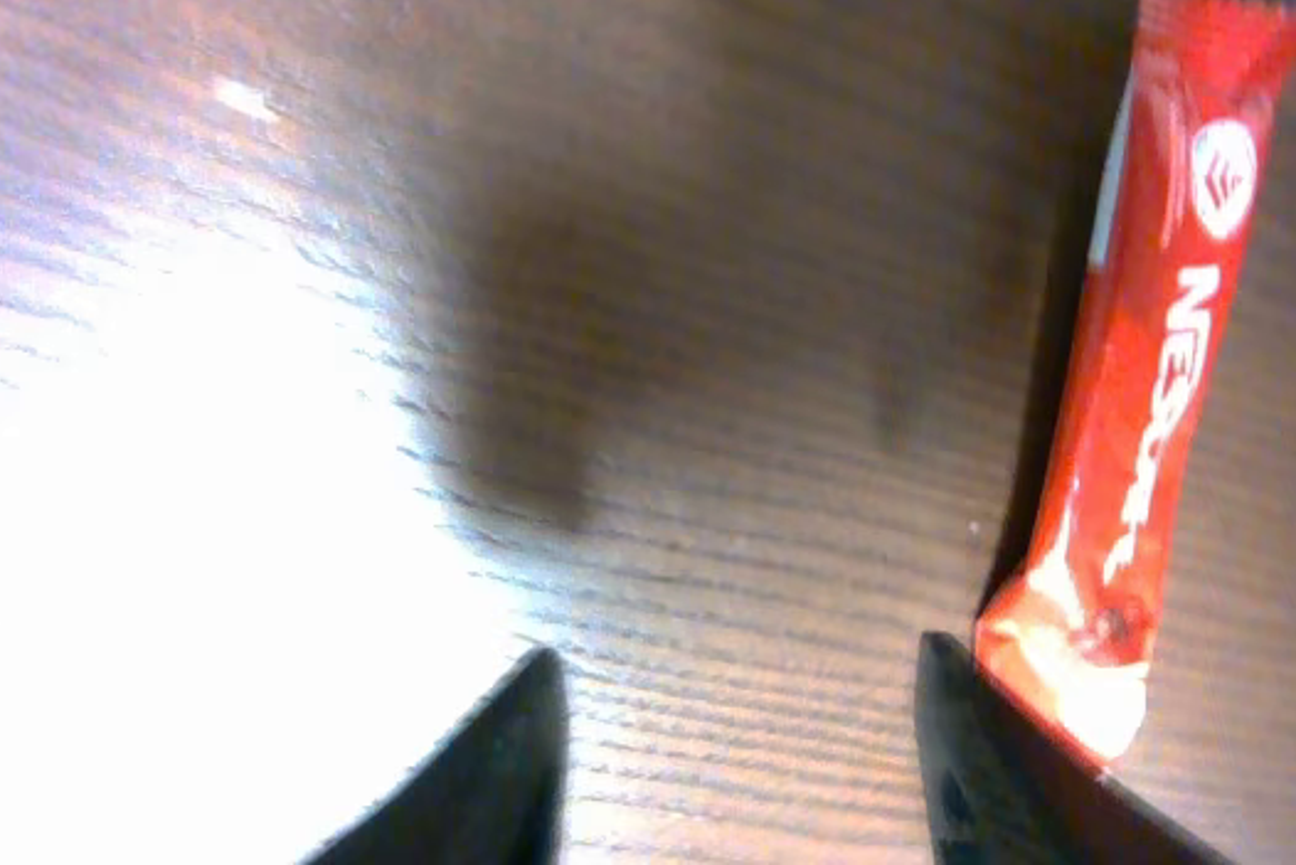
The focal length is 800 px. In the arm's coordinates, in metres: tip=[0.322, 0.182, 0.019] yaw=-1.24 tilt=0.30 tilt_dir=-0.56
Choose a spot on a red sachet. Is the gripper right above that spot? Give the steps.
Red sachet: at (1065, 629)
Where the gripper would land: (677, 599)
Error right in the image: about 0.063 m
Error up in the image: about -0.008 m
Image right, in the arm's axes = (cos(yaw), sin(yaw)) = (cos(-1.24), sin(-1.24)) = (0.325, -0.946)
Image up, in the arm's axes = (-sin(yaw), cos(yaw)) = (0.946, 0.325)
Move = error right * image right + error up * image up = 0.063 * (0.325, -0.946) + (-0.008) * (0.946, 0.325) = (0.013, -0.062) m
Target = tip + move = (0.322, 0.182) + (0.013, -0.062) = (0.335, 0.120) m
Length of the move = sqrt(0.013^2 + (-0.062)^2) = 0.063 m
Lined up (within 0.02 m)? 0.063 >= 0.02, so no
